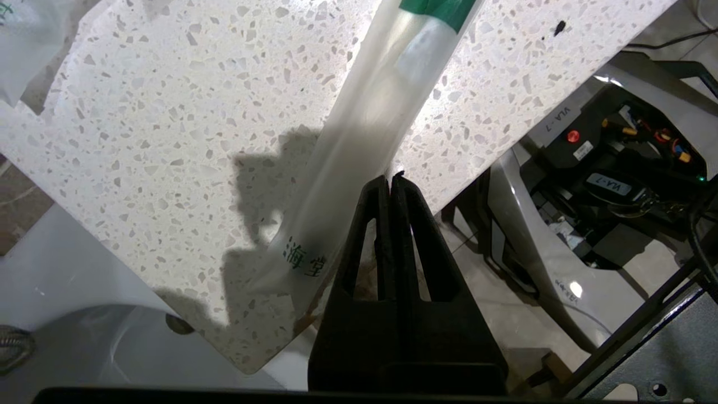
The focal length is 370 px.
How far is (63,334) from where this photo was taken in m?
0.464

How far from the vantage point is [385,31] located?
14.7cm

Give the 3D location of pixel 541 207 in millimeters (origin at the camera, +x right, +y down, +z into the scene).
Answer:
(453, -5, 911)

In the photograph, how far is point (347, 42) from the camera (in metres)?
0.154

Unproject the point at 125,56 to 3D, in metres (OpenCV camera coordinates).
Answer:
(-0.099, -0.065, 0.154)

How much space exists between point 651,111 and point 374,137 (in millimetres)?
933

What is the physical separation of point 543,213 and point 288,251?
2.973 feet

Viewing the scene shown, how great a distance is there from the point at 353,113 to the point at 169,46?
0.275ft

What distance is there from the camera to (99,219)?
0.551 feet

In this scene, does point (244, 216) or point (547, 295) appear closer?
point (244, 216)

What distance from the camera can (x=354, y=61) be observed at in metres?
0.154

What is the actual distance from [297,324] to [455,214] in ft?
3.369

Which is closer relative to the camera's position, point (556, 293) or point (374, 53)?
point (374, 53)

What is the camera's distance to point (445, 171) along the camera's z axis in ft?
0.540

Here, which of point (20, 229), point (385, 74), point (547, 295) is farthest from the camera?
point (547, 295)

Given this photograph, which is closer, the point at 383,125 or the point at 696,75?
the point at 383,125

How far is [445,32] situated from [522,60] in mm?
40

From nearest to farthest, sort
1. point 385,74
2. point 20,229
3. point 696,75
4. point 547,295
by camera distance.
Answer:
point 385,74
point 20,229
point 696,75
point 547,295

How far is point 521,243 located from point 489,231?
116 mm

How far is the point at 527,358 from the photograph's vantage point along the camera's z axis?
1.215m

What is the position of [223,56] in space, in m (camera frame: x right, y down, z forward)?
(-0.058, -0.065, 0.154)

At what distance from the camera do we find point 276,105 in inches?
6.22

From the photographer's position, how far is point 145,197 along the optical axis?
0.545 ft
